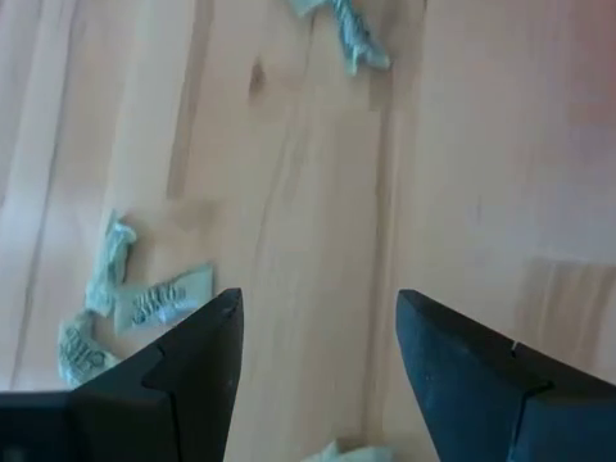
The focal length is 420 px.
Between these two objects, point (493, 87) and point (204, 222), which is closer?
point (493, 87)

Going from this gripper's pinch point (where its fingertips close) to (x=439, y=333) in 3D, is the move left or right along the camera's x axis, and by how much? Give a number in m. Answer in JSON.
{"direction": "right", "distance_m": 0.022}

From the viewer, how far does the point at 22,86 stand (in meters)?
0.277

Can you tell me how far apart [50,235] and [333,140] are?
0.593 ft

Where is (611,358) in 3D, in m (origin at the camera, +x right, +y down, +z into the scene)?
(0.110, 0.046, 0.155)

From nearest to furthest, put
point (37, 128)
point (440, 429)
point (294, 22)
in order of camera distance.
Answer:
1. point (440, 429)
2. point (294, 22)
3. point (37, 128)

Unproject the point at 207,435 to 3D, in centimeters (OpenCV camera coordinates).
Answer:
(-1.8, 3.6, 7.2)

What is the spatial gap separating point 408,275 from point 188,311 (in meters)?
0.109

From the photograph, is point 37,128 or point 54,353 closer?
point 54,353

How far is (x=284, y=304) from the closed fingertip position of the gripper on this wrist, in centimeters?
8.7

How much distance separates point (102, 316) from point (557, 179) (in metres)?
0.230

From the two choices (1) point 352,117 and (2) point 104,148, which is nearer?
(1) point 352,117

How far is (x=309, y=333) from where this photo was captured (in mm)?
188

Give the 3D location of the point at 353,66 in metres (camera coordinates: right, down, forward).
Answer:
(0.021, -0.078, 0.198)

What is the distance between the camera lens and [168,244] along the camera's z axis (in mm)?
219

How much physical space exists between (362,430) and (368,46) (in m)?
0.171

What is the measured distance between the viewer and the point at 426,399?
89mm

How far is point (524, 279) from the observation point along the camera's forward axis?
0.552 feet

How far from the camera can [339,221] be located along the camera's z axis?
194mm

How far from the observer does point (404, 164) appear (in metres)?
0.190

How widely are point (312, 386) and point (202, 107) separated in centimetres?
15.8

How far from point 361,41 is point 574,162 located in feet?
0.342

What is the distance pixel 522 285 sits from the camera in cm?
16.8

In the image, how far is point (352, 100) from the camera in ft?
0.667

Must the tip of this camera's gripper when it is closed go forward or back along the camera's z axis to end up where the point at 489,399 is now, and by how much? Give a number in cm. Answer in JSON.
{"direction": "back", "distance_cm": 4.2}

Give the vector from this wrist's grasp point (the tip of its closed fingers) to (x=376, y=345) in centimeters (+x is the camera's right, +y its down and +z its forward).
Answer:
(2.6, 2.9, 6.9)

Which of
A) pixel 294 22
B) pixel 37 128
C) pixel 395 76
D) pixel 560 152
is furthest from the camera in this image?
pixel 37 128
